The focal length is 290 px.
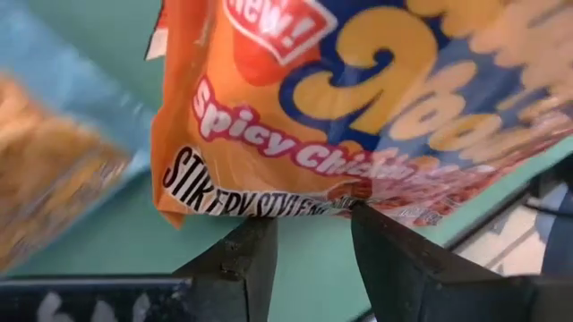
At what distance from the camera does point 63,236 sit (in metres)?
0.09

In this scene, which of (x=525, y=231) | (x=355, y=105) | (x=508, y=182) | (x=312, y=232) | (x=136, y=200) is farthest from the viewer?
(x=525, y=231)

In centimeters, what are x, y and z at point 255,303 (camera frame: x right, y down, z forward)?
(-0.8, 3.3, 6.9)

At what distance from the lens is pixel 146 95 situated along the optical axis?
0.270ft

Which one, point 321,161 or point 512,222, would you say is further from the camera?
point 512,222

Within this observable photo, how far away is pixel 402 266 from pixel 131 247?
8.2cm

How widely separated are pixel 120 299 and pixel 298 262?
9.1cm

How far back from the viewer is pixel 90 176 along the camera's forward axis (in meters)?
0.07

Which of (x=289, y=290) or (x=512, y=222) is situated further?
(x=512, y=222)

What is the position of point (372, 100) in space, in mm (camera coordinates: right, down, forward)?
(18, -14, 62)

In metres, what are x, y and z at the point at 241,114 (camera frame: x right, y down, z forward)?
(-0.010, -0.011, 0.062)

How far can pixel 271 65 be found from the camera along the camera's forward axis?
2.13 inches

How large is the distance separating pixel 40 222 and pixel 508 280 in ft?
0.31

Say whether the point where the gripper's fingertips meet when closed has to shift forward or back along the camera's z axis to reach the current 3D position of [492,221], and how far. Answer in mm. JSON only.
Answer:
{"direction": "forward", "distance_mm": 58}

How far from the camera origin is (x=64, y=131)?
6.6cm

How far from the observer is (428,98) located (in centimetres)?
6.4

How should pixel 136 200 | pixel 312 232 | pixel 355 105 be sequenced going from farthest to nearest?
pixel 312 232 → pixel 136 200 → pixel 355 105

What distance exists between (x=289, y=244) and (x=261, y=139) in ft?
0.21

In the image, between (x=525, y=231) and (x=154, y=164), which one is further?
(x=525, y=231)

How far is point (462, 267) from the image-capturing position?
0.06 metres

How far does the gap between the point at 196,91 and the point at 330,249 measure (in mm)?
90

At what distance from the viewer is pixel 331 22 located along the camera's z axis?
0.05 metres

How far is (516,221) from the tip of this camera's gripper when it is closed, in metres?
0.15

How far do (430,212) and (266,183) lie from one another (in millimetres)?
71

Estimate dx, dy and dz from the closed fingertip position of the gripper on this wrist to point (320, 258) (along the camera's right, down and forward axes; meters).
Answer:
(0.003, 0.021, 0.015)

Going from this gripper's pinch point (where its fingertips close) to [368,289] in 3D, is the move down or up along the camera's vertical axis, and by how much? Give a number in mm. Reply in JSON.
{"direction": "down", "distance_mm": 20}

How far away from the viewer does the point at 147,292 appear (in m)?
0.04
